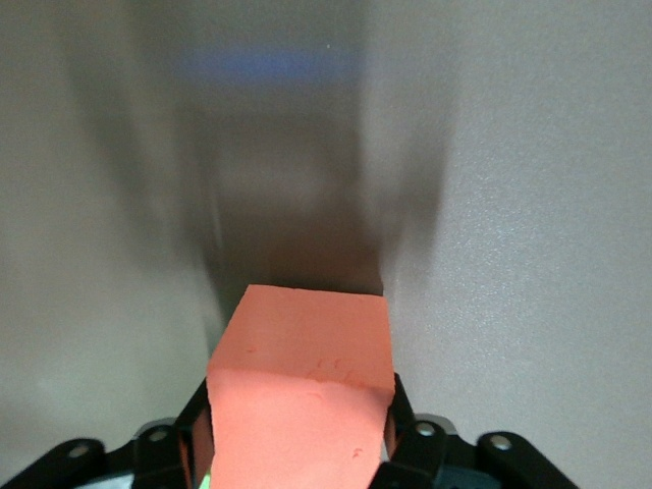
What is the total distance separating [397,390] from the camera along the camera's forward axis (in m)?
0.14

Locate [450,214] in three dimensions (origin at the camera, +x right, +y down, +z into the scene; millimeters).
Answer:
(50, -13, 162)

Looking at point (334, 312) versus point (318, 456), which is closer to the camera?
point (318, 456)

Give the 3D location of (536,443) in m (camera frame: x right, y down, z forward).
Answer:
(0.106, 0.100, 0.198)

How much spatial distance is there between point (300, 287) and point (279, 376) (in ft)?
0.20

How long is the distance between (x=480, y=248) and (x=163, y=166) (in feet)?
0.46

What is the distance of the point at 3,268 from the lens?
0.21 metres

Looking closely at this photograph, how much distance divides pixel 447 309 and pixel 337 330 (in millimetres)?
58

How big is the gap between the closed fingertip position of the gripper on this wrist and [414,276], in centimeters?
6.8

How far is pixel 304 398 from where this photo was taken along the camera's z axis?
13.0 cm

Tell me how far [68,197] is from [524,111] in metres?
0.20

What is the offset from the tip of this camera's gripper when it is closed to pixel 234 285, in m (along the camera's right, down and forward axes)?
(-0.034, -0.041, 0.027)

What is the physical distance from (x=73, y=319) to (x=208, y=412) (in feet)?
0.44

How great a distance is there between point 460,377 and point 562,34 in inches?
5.83

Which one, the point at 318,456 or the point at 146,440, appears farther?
the point at 318,456

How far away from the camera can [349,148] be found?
156mm

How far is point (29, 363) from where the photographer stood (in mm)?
237

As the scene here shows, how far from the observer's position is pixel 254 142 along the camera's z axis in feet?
0.53

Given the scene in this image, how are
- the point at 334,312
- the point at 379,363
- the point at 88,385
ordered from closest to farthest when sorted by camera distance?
1. the point at 379,363
2. the point at 334,312
3. the point at 88,385

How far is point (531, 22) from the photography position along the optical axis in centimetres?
13.3

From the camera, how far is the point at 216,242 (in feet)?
0.60

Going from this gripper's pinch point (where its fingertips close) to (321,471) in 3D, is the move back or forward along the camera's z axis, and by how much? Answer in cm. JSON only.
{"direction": "back", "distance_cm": 2.4}

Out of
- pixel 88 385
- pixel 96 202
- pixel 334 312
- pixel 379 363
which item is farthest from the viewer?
pixel 88 385

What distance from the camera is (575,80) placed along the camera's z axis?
137 millimetres

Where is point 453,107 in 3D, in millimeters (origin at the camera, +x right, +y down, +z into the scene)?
(47, -52, 146)

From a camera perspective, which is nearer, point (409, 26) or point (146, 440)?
point (146, 440)

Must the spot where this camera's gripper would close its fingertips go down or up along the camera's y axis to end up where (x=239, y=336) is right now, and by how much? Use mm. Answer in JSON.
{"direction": "up", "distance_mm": 27}
